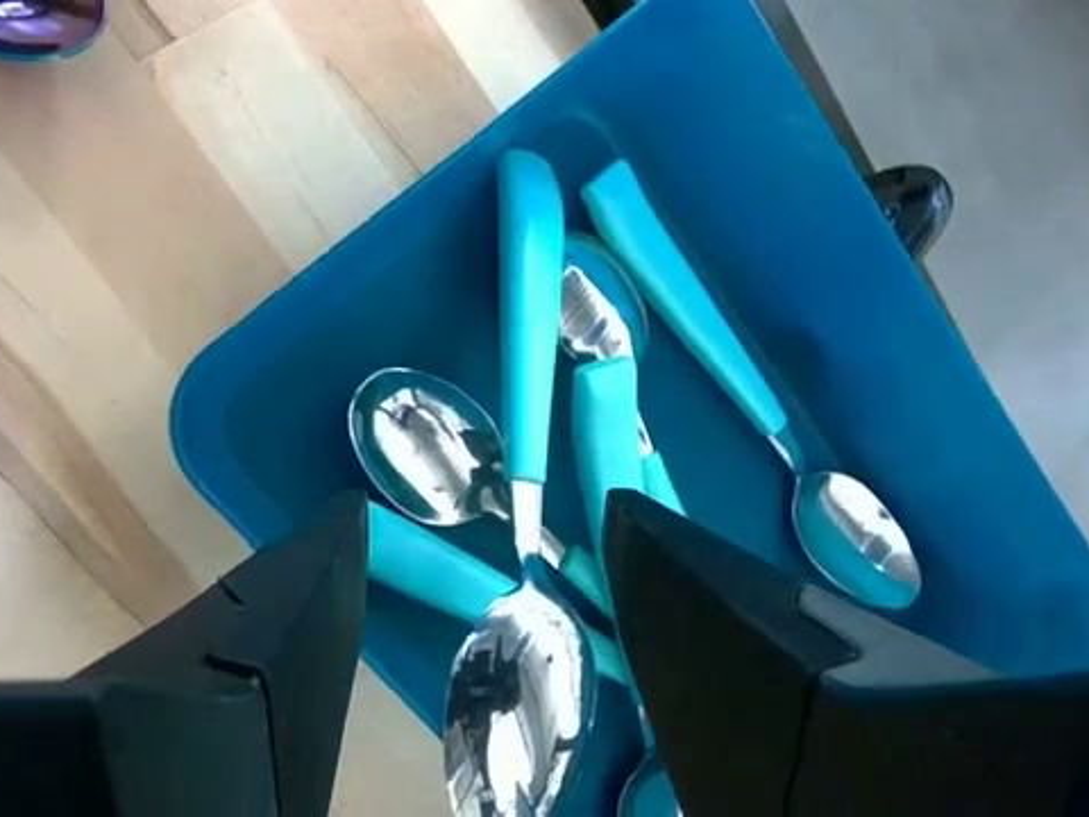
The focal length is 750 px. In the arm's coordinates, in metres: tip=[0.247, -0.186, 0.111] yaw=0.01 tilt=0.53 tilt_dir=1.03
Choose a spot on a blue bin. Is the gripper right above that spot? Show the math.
Blue bin: pixel (677, 98)
Going straight down, the gripper lands at: (356, 498)
Error right in the picture: about 0.093 m
Error up in the picture: about 0.122 m
Picture right, in the arm's axes = (cos(yaw), sin(yaw)) = (cos(0.01), sin(0.01)) = (1.000, 0.010)
Picture up, in the arm's axes = (-sin(yaw), cos(yaw)) = (-0.010, 1.000)
Move = error right * picture right + error up * picture up = 0.093 * (1.000, 0.010) + 0.122 * (-0.010, 1.000) = (0.092, 0.123) m
New position = tip + move = (0.247, -0.186) + (0.092, 0.123) = (0.339, -0.063) m
Length of the move = sqrt(0.092^2 + 0.123^2) = 0.154 m
Lined up (within 0.02 m)? 0.154 >= 0.02, so no
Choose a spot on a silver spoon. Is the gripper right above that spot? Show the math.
Silver spoon: pixel (420, 430)
Going straight down, the gripper lands at: (356, 498)
Error right in the picture: about 0.012 m
Error up in the picture: about 0.019 m
Picture right, in the arm's axes = (cos(yaw), sin(yaw)) = (cos(0.01), sin(0.01)) = (1.000, 0.010)
Picture up, in the arm's axes = (-sin(yaw), cos(yaw)) = (-0.010, 1.000)
Move = error right * picture right + error up * picture up = 0.012 * (1.000, 0.010) + 0.019 * (-0.010, 1.000) = (0.012, 0.019) m
New position = tip + move = (0.247, -0.186) + (0.012, 0.019) = (0.259, -0.167) m
Length of the move = sqrt(0.012^2 + 0.019^2) = 0.022 m
Lined up (within 0.02 m)? 0.022 >= 0.02, so no
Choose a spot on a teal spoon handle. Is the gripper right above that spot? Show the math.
Teal spoon handle: pixel (631, 230)
Going straight down, the gripper lands at: (356, 498)
Error right in the picture: about 0.084 m
Error up in the picture: about 0.084 m
Picture right, in the arm's axes = (cos(yaw), sin(yaw)) = (cos(0.01), sin(0.01)) = (1.000, 0.010)
Picture up, in the arm's axes = (-sin(yaw), cos(yaw)) = (-0.010, 1.000)
Move = error right * picture right + error up * picture up = 0.084 * (1.000, 0.010) + 0.084 * (-0.010, 1.000) = (0.083, 0.085) m
New position = tip + move = (0.247, -0.186) + (0.083, 0.085) = (0.330, -0.101) m
Length of the move = sqrt(0.083^2 + 0.085^2) = 0.119 m
Lined up (within 0.02 m)? 0.119 >= 0.02, so no
